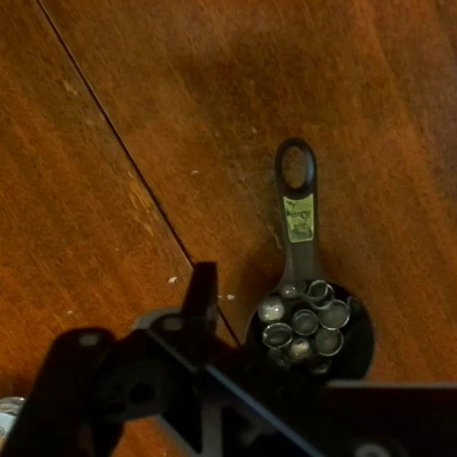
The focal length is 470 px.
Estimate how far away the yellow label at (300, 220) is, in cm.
26.4
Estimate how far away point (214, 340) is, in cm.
10.8
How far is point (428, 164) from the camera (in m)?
0.294
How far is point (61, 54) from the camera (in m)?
0.261
